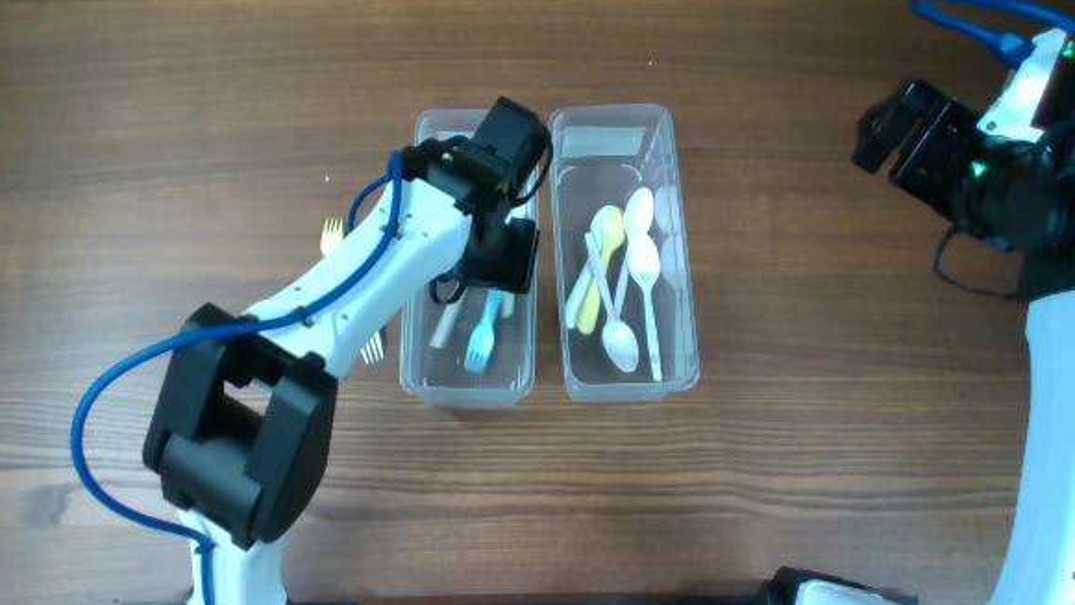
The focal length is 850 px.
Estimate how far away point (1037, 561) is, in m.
0.404
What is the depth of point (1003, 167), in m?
0.512
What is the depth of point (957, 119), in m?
0.557
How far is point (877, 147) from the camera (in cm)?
59.1
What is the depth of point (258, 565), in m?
0.588
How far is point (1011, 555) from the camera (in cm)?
42.6
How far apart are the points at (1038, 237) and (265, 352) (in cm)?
40.8
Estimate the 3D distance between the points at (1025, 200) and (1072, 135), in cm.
6.0
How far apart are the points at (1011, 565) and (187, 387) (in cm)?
44.1
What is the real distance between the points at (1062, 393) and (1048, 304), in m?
0.046
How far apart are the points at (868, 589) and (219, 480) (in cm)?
52.3
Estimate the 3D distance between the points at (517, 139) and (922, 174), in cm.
28.9
